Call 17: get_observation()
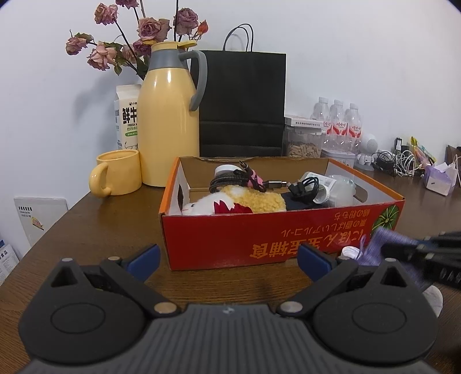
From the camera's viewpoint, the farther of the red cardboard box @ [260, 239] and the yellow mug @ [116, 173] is the yellow mug.
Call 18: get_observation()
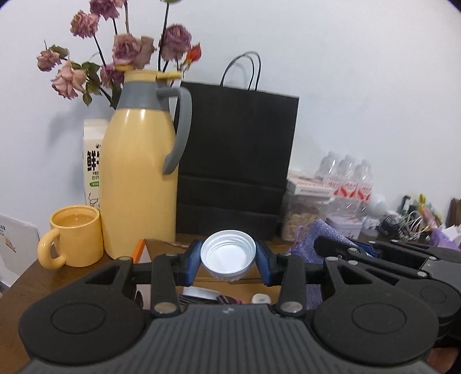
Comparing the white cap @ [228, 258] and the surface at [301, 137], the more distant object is the surface at [301, 137].
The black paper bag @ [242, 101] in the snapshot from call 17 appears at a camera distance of 20.9 inches.
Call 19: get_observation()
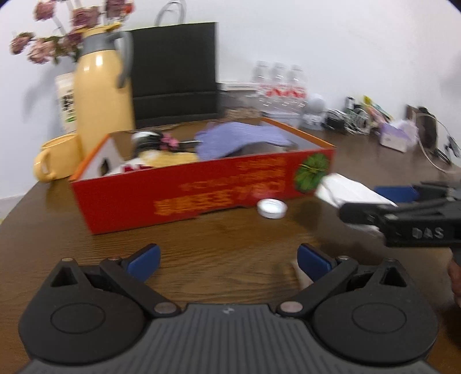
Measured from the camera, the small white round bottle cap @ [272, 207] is 9.9 inches away.
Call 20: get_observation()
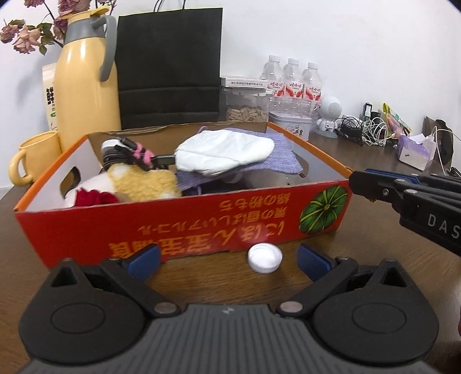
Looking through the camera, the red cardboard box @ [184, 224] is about 6.3 inches away.
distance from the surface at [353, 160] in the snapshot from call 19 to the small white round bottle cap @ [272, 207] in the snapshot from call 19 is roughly 12.6 inches
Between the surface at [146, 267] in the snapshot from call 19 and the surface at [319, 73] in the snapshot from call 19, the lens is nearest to the surface at [146, 267] in the snapshot from call 19.
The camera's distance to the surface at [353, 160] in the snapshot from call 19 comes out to 17.3 inches.
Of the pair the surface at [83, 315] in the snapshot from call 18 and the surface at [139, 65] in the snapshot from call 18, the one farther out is the surface at [139, 65] in the snapshot from call 18.
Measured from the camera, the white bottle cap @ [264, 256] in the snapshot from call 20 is 7.2 inches away.
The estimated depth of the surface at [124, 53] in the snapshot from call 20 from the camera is 15.1 inches.
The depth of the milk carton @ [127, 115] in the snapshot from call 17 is 18.0 inches.
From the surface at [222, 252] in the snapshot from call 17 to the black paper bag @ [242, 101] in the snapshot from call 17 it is 17.2 inches.
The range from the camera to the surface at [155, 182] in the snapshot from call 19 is 8.1 inches.
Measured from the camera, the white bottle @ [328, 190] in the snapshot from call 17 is 11.7 inches away.
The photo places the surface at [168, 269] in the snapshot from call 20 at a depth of 6.9 inches.
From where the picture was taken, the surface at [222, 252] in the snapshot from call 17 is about 8.4 inches away.
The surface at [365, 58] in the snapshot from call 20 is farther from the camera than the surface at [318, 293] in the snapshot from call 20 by 19.3 inches.
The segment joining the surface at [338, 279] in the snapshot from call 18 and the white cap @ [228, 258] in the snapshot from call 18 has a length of 2.9 inches.
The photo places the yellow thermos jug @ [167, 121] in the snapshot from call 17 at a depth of 15.6 inches.
